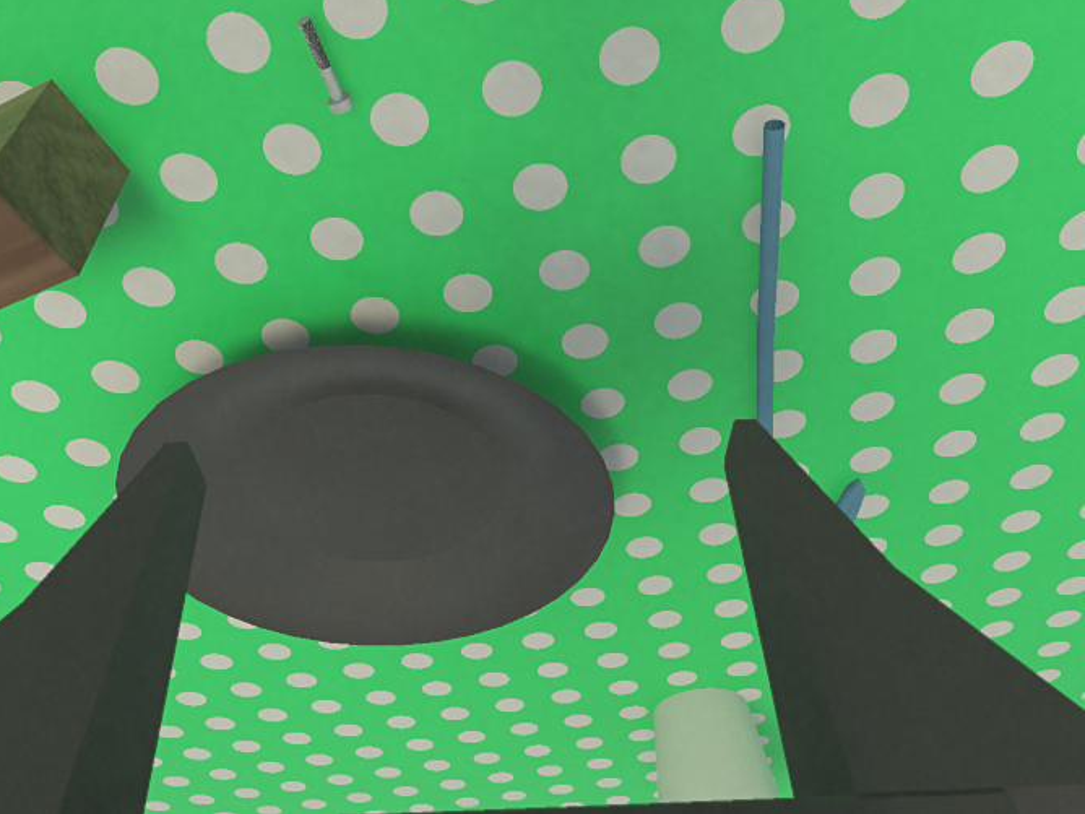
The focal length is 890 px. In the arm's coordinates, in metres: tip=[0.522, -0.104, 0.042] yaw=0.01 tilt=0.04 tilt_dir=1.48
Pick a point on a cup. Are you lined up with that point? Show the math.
Cup: at (708, 749)
Spot straight below the gripper: (462, 32)
Offset right in the image ≈ 0.092 m
Offset up in the image ≈ -0.322 m
Image right, in the arm's axes = (cos(yaw), sin(yaw)) = (cos(0.01), sin(0.01)) = (1.000, 0.010)
Image up, in the arm's axes = (-sin(yaw), cos(yaw)) = (-0.010, 1.000)
Move = offset right × image right + offset up × image up = 0.092 × (1.000, 0.010) + (-0.322) × (-0.010, 1.000) = (0.095, -0.321) m
Goal = tip + move = (0.522, -0.104) + (0.095, -0.321) = (0.617, -0.425) m
Distance to move = √(0.095² + (-0.321)²) = 0.335 m
Lined up (within 0.02 m)? 0.335 ≥ 0.02, so no
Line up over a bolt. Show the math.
Bolt: at (319, 54)
Spot straight below the gripper: (462, 32)
Offset right in the image ≈ -0.032 m
Offset up in the image ≈ -0.002 m
Image right, in the arm's axes = (cos(yaw), sin(yaw)) = (cos(0.01), sin(0.01)) = (1.000, 0.010)
Image up, in the arm's axes = (-sin(yaw), cos(yaw)) = (-0.010, 1.000)
Move = offset right × image right + offset up × image up = -0.032 × (1.000, 0.010) + (-0.002) × (-0.010, 1.000) = (-0.032, -0.002) m
Goal = tip + move = (0.522, -0.104) + (-0.032, -0.002) = (0.490, -0.106) m
Distance to move = √((-0.032)² + (-0.002)²) = 0.032 m
Lined up before the move (within 0.02 m)? 0.032 ≥ 0.02, so no
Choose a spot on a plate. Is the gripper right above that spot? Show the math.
Plate: at (380, 494)
Spot straight below the gripper: (462, 32)
Offset right in the image ≈ -0.038 m
Offset up in the image ≈ -0.160 m
Image right, in the arm's axes = (cos(yaw), sin(yaw)) = (cos(0.01), sin(0.01)) = (1.000, 0.010)
Image up, in the arm's axes = (-sin(yaw), cos(yaw)) = (-0.010, 1.000)
Move = offset right × image right + offset up × image up = -0.038 × (1.000, 0.010) + (-0.160) × (-0.010, 1.000) = (-0.036, -0.160) m
Goal = tip + move = (0.522, -0.104) + (-0.036, -0.160) = (0.486, -0.264) m
Distance to move = √((-0.036)² + (-0.160)²) = 0.164 m
Lined up (within 0.02 m)? 0.164 ≥ 0.02, so no
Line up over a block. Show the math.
Block: at (8, 207)
Spot straight below the gripper: (462, 32)
Offset right in the image ≈ -0.091 m
Offset up in the image ≈ -0.013 m
Image right, in the arm's axes = (cos(yaw), sin(yaw)) = (cos(0.01), sin(0.01)) = (1.000, 0.010)
Image up, in the arm's axes = (-sin(yaw), cos(yaw)) = (-0.010, 1.000)
Move = offset right × image right + offset up × image up = -0.091 × (1.000, 0.010) + (-0.013) × (-0.010, 1.000) = (-0.091, -0.014) m
Goal = tip + move = (0.522, -0.104) + (-0.091, -0.014) = (0.431, -0.118) m
Distance to move = √((-0.091)² + (-0.014)²) = 0.092 m
Lined up before the move (within 0.02 m)? 0.092 ≥ 0.02, so no
